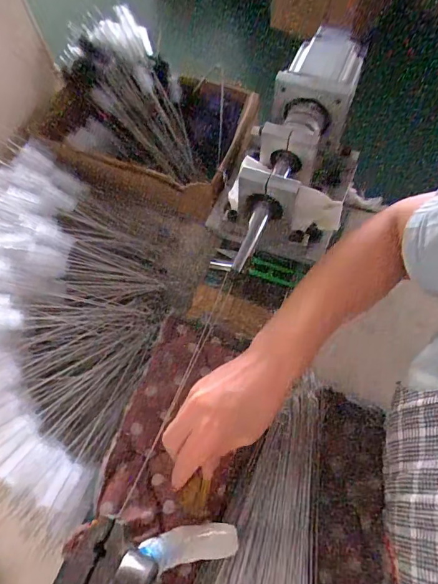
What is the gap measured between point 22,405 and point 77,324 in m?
0.10

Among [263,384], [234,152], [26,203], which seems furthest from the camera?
[234,152]

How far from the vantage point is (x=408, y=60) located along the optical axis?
0.45 meters

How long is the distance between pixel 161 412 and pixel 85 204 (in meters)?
0.28

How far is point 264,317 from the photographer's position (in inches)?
19.25

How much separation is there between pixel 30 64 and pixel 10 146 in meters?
0.13

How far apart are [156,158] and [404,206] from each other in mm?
378

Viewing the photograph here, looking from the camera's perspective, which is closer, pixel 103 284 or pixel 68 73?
pixel 103 284

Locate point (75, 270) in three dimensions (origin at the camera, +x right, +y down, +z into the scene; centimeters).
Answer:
(-16.2, -2.4, 48.3)

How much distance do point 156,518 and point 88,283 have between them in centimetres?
25.6

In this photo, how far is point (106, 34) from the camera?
607mm

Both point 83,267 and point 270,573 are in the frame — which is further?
point 83,267

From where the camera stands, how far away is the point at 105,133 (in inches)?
25.38

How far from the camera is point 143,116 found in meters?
0.63

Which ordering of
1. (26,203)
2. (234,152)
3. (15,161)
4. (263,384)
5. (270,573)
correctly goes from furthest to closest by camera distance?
1. (234,152)
2. (15,161)
3. (26,203)
4. (270,573)
5. (263,384)

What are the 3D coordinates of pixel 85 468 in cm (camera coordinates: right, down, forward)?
(-12.6, 16.7, 40.5)

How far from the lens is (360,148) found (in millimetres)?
522

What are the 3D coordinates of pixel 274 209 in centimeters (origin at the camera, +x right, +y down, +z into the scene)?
(5.6, -8.3, 43.3)

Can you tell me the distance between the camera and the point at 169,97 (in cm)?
63.9

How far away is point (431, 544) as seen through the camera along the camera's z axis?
271 mm

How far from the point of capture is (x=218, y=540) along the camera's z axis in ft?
1.20

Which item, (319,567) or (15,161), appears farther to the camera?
(15,161)

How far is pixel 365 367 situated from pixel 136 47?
53.8 centimetres
